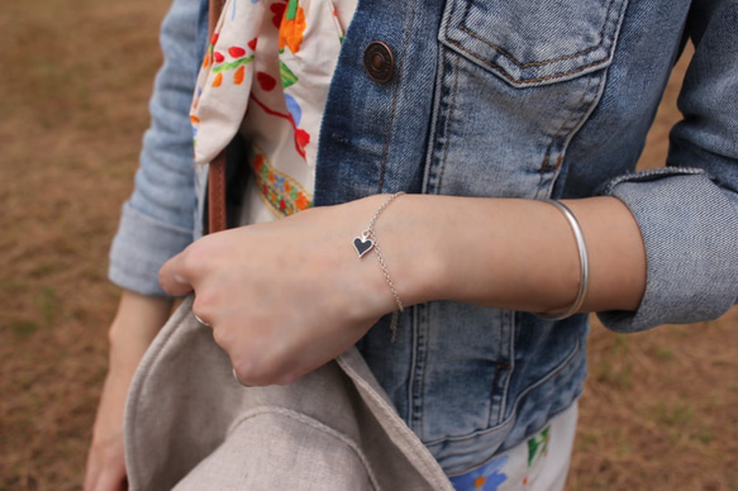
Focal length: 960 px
[INFO] camera-nearest of the rolled denim cuff located at (143, 251) and the spot at pixel (539, 27): the spot at pixel (539, 27)
[INFO] camera-nearest of the spot at pixel (360, 258) and the spot at pixel (147, 238): the spot at pixel (360, 258)
[INFO] viewer distance to the spot at pixel (293, 396): 46.6 centimetres
[INFO] line length the rolled denim cuff located at (143, 251) to the spot at pixel (147, 238): 0.9 centimetres
[INFO] dist the spot at pixel (539, 27) to the spot at pixel (293, 396): 20.7 centimetres
